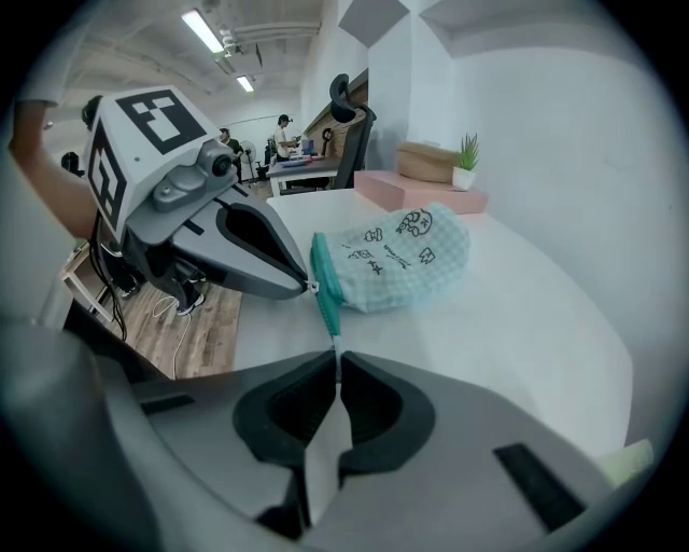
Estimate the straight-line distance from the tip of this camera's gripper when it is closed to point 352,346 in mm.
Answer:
24

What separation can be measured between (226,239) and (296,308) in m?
0.087

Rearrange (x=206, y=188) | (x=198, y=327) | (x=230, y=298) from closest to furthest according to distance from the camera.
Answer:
(x=206, y=188), (x=198, y=327), (x=230, y=298)

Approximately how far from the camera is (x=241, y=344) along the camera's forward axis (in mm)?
120

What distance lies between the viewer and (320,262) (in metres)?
0.168

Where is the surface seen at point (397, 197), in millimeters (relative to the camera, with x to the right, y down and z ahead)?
(105, -149, 294)

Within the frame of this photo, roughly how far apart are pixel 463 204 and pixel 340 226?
0.326 meters

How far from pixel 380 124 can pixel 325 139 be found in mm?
1925

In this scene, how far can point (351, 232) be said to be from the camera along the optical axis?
218 mm

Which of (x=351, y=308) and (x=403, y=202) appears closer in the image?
(x=351, y=308)

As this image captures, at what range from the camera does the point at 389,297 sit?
0.145m

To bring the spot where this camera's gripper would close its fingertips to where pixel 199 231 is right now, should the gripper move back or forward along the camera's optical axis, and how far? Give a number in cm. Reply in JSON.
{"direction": "back", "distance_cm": 2.1}

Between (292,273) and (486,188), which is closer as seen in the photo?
(292,273)

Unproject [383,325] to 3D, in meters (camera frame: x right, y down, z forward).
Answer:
(0.035, 0.046, 0.139)

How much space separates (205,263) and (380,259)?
0.158m

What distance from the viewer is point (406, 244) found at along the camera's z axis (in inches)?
7.45

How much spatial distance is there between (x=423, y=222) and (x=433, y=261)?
47 mm

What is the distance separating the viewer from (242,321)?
0.137 m

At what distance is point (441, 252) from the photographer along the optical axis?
16.0 cm

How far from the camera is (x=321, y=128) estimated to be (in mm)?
2239

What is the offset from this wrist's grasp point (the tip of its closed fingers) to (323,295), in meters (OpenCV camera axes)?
(-0.011, -0.033, 0.036)

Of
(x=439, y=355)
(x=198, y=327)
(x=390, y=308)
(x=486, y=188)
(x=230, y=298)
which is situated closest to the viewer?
(x=439, y=355)

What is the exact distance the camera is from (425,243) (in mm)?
173

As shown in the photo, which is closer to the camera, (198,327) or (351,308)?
(351,308)

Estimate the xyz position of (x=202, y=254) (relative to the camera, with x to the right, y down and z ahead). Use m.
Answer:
(-0.089, -0.012, 0.083)

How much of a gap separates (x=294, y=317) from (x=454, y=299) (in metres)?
0.169

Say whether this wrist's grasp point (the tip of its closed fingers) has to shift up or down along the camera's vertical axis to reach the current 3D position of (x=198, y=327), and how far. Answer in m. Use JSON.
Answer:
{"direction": "down", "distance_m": 0.322}
